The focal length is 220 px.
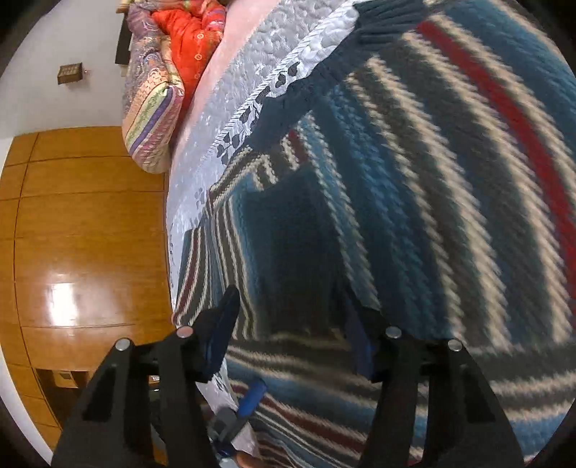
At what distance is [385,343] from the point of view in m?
0.071

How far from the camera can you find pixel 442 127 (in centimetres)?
6.5

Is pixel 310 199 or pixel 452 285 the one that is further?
pixel 310 199

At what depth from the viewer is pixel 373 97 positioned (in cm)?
9.0

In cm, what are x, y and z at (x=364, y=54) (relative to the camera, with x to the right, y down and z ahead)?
(4.6, -11.1, 9.5)

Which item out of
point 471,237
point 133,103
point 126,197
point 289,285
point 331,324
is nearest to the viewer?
point 471,237

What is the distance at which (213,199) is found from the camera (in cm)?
27.2

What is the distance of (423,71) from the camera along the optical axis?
0.067 m

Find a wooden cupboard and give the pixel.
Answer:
[86,230]

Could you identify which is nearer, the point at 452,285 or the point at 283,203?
the point at 452,285

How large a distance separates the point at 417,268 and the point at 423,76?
89 millimetres

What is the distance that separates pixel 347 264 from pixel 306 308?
0.049 metres

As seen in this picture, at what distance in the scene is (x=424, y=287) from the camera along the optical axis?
0.269 feet

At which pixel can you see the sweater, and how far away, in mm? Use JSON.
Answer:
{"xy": [414, 187], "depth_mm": 81}

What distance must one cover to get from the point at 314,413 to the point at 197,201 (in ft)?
1.246

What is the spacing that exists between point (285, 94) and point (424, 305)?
0.182 metres

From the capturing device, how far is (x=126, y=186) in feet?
5.260

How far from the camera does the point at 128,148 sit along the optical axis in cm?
61.1

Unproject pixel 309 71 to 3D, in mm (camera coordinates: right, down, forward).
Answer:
(17, -133, 142)
